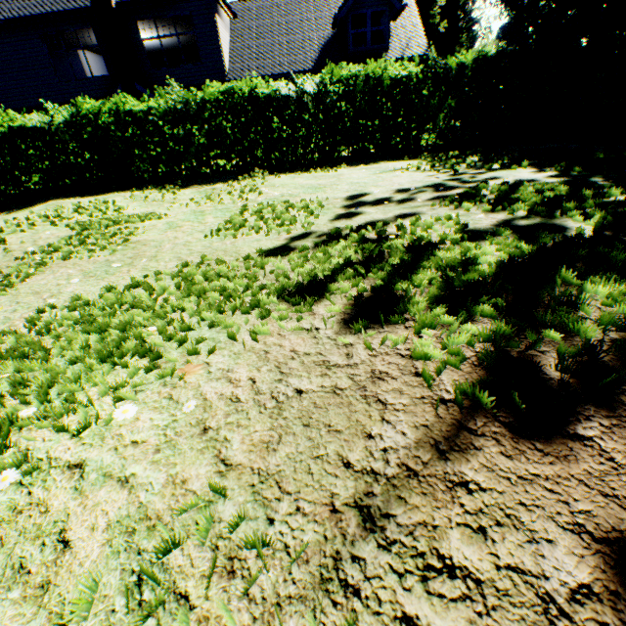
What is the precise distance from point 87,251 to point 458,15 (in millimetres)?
59774

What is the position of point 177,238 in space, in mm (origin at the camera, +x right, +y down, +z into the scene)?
(-1946, -1075, 4496)

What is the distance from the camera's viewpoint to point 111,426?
1.52 metres

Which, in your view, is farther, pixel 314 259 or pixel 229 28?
pixel 229 28

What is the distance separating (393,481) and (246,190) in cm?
697

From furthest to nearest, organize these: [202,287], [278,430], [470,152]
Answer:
1. [470,152]
2. [202,287]
3. [278,430]

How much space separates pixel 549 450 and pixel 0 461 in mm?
2272

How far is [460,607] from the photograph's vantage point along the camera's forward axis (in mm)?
819

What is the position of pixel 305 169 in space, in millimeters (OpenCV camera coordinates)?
(-192, -3752, 8195)

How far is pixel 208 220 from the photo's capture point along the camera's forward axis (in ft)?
16.6

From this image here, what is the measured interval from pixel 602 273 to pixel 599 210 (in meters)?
1.33

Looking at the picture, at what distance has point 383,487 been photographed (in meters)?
1.11

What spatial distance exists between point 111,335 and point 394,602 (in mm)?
2285

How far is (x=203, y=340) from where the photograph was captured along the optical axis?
208 cm

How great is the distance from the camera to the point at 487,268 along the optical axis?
2.24m

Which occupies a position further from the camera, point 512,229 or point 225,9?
point 225,9

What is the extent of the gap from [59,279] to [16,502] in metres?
3.17

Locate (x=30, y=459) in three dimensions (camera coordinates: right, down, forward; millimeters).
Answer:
(-1264, 655, 1402)

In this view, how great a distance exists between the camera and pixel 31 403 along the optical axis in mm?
1718

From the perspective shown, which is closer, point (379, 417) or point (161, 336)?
point (379, 417)

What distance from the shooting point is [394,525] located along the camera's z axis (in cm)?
100

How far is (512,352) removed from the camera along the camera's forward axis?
5.28ft

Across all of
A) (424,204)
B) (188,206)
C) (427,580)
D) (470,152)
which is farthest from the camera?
(470,152)
